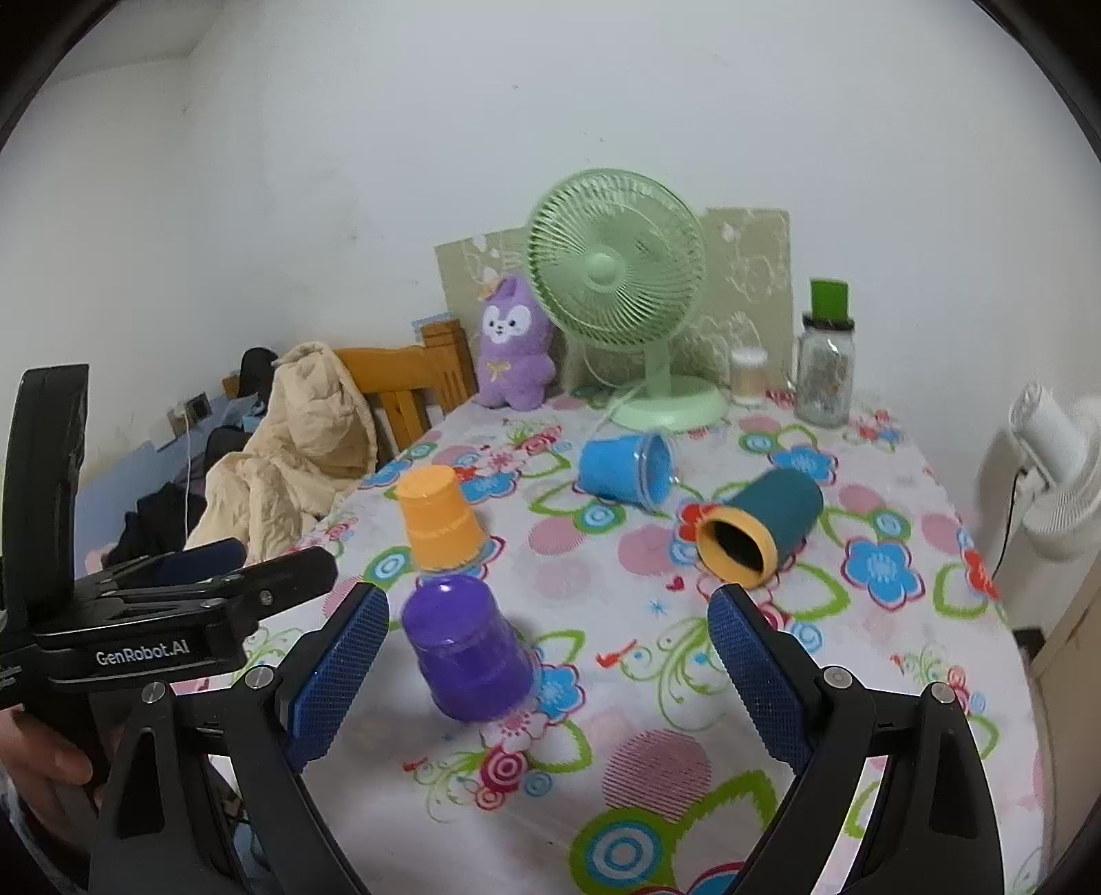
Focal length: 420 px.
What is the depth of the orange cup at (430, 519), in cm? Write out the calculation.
Actual size ~ 5.9 cm
Opposite edges: (405, 526), (471, 508)
Size in pixels = sqrt((471 - 405)**2 + (526 - 508)**2) = 68 px
Depth = focal length * actual size / size in pixels = 420 * 5.9 / 68 = 36.4 cm
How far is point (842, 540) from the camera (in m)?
0.30
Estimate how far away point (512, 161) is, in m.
0.56
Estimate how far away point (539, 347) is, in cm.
64.2
